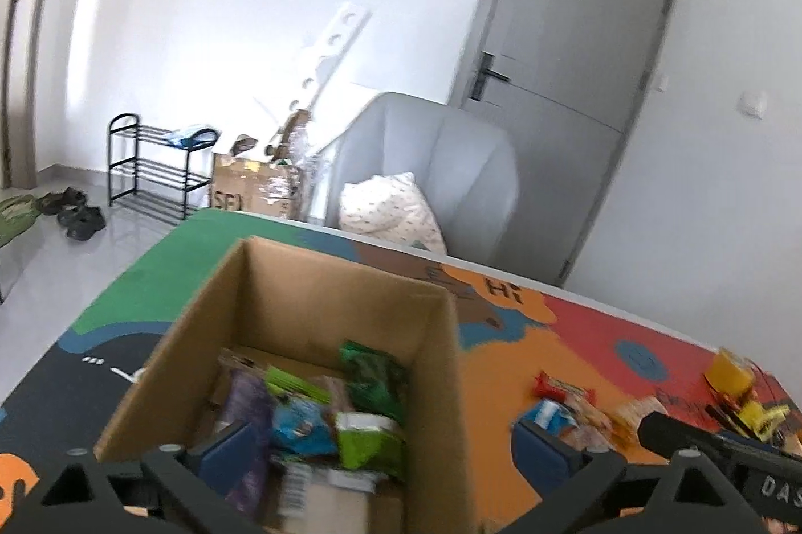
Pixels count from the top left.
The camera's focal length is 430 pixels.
In this picture, the black shoe rack at x=140, y=175 is positioned, with respect to the blue packet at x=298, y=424, to the left.
If the black shoe rack at x=140, y=175 were picked up and set down at the cardboard box at x=289, y=304, it would have traveled across the image to the right.
the on-screen vertical direction for getting the cardboard box at x=289, y=304 to the blue packet is down
The way the black shoe rack at x=140, y=175 must go, vertically in the frame, to land at the blue packet is down.
The depth of the cardboard box at x=289, y=304 relative to the black shoe rack at x=140, y=175, from the camera's perspective: closer.
Relative to the black shoe rack at x=140, y=175, the blue packet in camera depth is closer.
